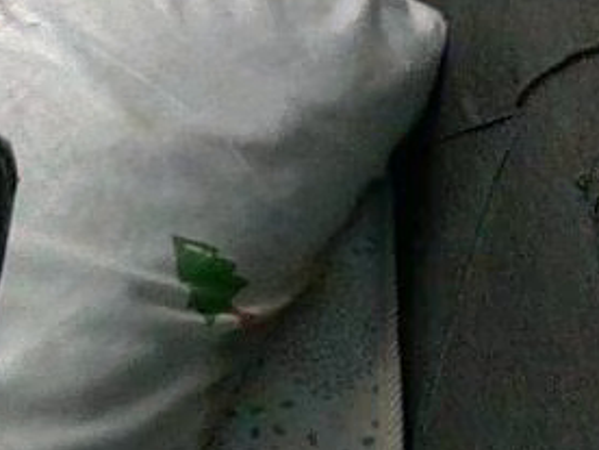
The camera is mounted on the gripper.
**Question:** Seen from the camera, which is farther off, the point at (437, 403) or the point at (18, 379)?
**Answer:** the point at (437, 403)

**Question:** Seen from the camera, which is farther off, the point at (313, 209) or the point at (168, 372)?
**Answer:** the point at (313, 209)

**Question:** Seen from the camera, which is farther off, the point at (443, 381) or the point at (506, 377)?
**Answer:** the point at (443, 381)

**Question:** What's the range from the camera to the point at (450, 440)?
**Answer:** 46.0 cm

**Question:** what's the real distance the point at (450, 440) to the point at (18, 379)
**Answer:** 22.5 cm

